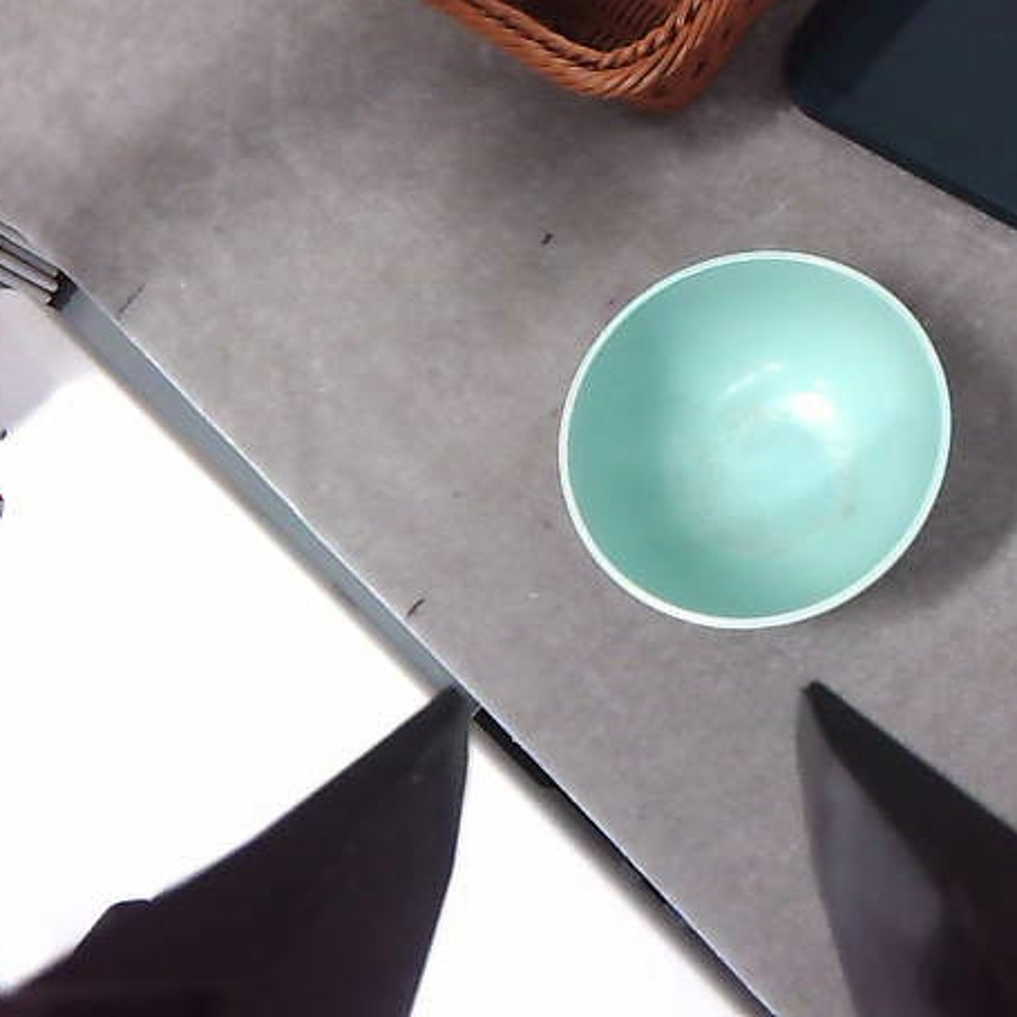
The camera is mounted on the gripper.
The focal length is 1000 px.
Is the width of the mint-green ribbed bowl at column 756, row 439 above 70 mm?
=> Yes
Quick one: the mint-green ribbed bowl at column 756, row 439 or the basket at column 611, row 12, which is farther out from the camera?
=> basket
